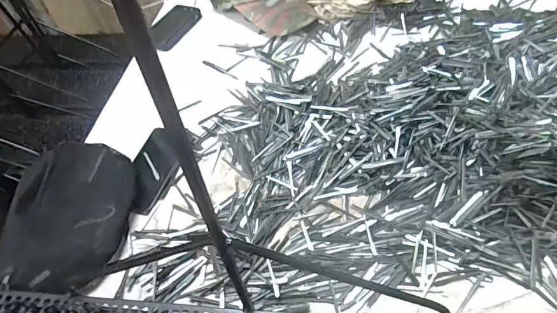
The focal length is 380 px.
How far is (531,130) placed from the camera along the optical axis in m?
0.506

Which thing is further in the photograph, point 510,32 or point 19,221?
point 510,32

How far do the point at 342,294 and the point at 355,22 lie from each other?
0.653 meters

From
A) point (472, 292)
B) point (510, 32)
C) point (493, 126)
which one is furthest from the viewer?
point (510, 32)

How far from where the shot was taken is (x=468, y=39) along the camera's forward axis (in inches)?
26.43

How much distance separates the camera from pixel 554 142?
48.6 cm

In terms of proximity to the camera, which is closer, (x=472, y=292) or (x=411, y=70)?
(x=472, y=292)

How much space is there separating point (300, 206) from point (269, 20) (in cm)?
49.8

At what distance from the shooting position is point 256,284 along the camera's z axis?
1.662ft

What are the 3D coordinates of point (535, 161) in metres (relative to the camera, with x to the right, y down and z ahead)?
(0.360, 0.007, 0.498)

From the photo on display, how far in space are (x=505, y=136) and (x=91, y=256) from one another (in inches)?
23.67

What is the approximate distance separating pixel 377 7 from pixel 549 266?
68.0 cm

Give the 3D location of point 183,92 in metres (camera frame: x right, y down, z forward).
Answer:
(-0.192, -0.131, 0.791)

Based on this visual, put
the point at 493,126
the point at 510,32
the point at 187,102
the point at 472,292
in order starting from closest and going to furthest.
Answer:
the point at 472,292, the point at 493,126, the point at 510,32, the point at 187,102

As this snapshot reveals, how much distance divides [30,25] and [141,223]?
980 mm

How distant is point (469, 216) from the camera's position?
0.499 meters

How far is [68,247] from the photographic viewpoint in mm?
517

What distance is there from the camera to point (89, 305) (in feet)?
1.444

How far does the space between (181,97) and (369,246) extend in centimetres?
48.5

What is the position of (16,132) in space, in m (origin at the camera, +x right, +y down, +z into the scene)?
(-0.706, -0.065, 1.090)

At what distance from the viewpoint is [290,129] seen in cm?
68.1

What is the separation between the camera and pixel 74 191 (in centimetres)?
58.2
